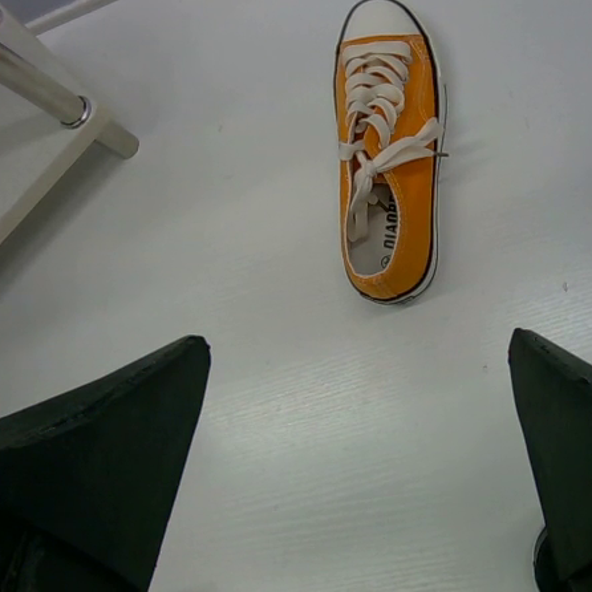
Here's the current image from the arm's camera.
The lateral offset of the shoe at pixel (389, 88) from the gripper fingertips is 16 mm right.
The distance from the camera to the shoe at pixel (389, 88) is 371 mm.
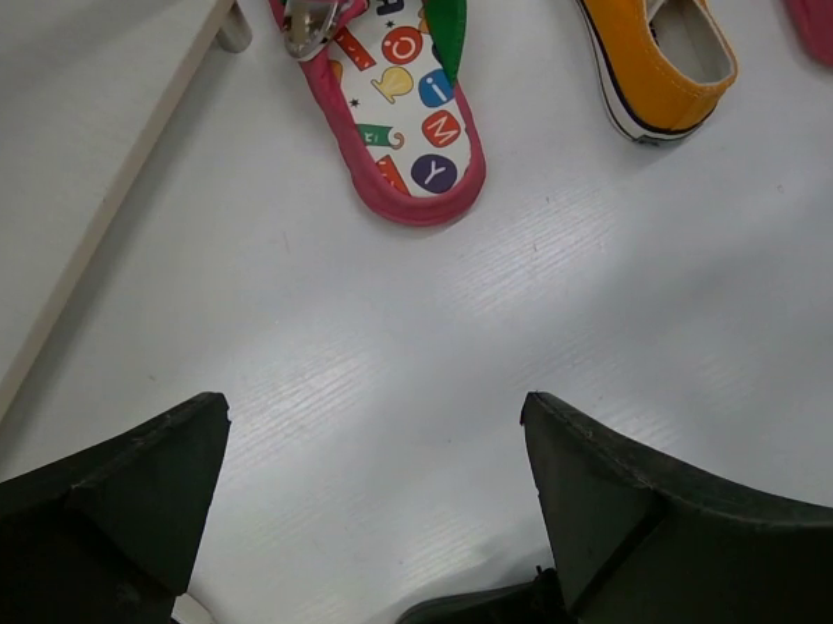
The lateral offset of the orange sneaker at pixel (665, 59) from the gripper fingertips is 156 mm right.
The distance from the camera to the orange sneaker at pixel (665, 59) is 299 mm.
